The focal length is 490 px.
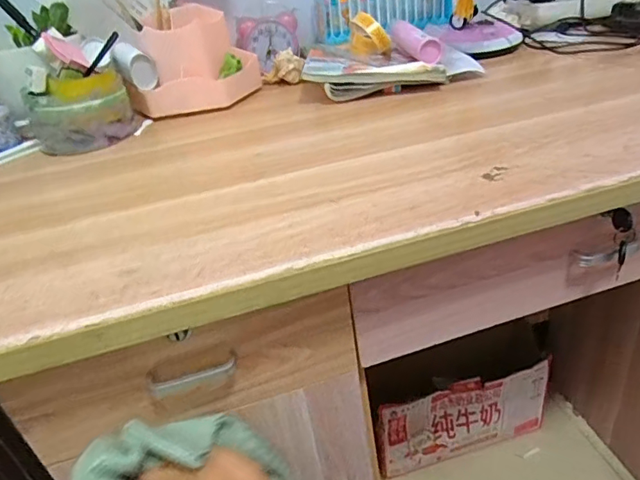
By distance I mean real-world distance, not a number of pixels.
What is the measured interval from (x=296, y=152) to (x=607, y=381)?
2.637 ft

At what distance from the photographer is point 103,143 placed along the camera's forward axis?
614mm

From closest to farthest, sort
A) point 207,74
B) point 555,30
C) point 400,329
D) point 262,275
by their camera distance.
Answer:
point 262,275, point 400,329, point 207,74, point 555,30

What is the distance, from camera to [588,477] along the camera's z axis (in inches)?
35.75

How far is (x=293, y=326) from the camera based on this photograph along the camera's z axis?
1.340ft

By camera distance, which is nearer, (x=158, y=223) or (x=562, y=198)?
(x=562, y=198)

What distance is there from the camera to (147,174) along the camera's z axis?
52.2 centimetres

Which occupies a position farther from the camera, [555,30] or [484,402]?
[484,402]

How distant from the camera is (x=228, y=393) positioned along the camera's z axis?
16.86 inches

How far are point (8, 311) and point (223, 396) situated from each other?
6.85 inches

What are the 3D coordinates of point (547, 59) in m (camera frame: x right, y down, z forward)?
(0.331, -0.263, 0.704)

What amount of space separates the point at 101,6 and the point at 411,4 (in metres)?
0.486

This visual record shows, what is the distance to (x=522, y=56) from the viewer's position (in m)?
0.726

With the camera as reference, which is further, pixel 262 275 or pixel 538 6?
pixel 538 6

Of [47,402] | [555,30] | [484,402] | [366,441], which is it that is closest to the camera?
[47,402]

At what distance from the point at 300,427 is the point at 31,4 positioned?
2.080 feet

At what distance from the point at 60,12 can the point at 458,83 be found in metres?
0.540

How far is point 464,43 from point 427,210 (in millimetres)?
476

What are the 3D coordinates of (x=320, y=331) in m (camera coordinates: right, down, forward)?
(0.000, 0.077, 0.419)

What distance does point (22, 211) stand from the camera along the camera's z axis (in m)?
0.488

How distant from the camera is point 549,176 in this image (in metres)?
0.403

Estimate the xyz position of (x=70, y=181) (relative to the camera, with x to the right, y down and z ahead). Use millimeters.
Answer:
(-261, -62, 534)

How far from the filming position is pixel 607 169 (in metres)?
0.401
